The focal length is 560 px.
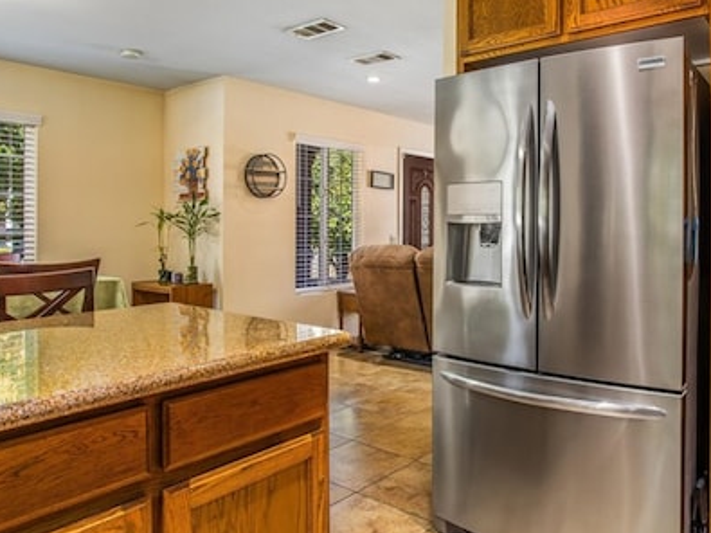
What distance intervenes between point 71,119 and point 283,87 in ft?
5.94

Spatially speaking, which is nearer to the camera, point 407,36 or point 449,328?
point 449,328

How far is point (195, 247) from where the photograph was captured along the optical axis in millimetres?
5394

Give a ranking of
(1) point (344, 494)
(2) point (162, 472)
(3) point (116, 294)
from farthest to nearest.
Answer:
(3) point (116, 294)
(1) point (344, 494)
(2) point (162, 472)

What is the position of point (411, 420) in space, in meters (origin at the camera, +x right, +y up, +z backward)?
(0.37, -0.97, -3.58)

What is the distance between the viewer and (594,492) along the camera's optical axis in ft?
5.71

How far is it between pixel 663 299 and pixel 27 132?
16.5 feet

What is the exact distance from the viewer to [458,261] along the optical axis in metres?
2.09

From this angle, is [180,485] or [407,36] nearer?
[180,485]

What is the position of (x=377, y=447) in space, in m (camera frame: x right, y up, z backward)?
(0.13, -1.01, -3.18)

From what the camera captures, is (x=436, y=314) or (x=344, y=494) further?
(x=344, y=494)

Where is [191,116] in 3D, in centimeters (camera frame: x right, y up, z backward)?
(-148, 139, -541)

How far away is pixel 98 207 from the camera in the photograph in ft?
17.5

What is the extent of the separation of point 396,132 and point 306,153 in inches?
54.2

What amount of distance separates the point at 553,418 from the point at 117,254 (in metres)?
4.63

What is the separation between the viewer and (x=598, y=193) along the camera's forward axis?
1708mm

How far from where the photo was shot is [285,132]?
18.1 feet

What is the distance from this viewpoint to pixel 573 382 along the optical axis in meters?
1.78

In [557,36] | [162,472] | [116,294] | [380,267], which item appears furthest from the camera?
[380,267]

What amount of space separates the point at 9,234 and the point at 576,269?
4689 mm

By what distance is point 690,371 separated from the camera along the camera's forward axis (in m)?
1.66

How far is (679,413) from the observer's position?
1.59 m

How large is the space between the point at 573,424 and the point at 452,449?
0.53 metres
